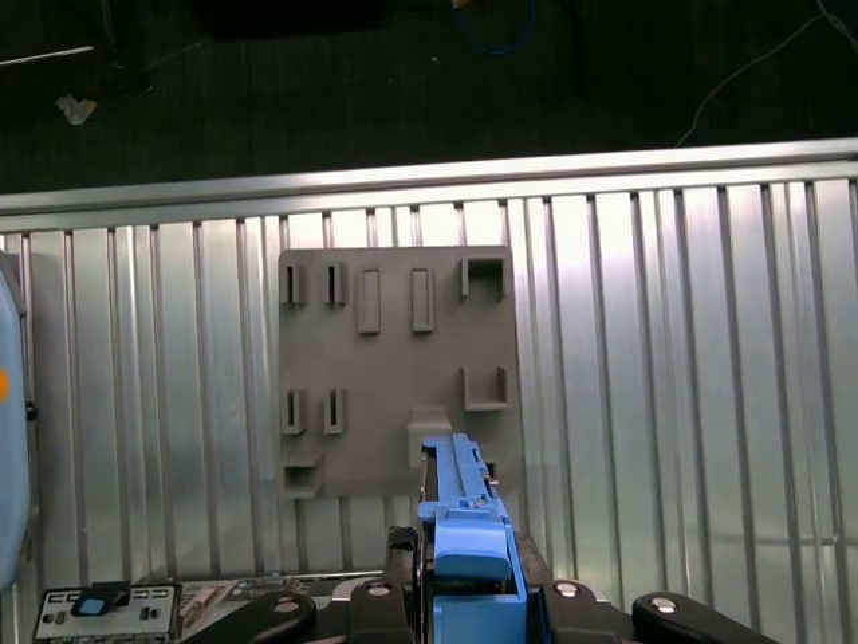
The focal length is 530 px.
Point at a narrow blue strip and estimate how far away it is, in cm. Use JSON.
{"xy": [464, 537], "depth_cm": 12.4}
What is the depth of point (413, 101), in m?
1.294
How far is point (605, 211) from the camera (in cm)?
47.6
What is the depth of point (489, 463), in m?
0.430
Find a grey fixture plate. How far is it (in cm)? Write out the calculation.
Pixel: (396, 362)
Edges: (397, 248), (402, 493)
Span in the image = √((402 - 397)² + (493 - 248)²) = 245 px
True span ≈ 21.4 cm
Depth = focal length · true span / span in the image = 530 · 21.4 / 245 = 46.3 cm
